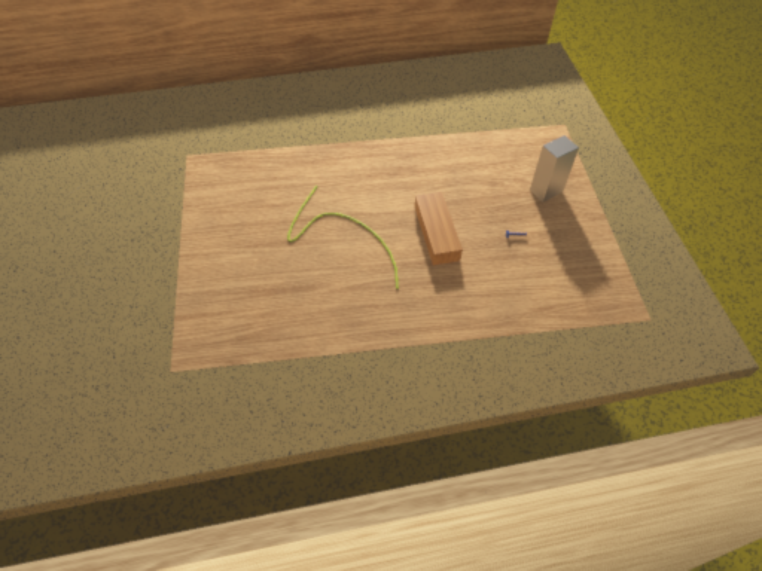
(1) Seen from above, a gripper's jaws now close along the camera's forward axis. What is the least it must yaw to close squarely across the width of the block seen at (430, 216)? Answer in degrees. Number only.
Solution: 78
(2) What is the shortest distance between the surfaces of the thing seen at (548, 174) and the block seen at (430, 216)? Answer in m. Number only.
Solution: 0.157
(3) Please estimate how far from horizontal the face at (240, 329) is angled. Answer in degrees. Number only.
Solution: 0
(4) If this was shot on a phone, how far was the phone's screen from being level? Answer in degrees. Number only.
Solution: 35
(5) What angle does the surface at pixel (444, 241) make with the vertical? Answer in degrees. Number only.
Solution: 90
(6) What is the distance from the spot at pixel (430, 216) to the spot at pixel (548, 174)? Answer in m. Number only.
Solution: 0.202
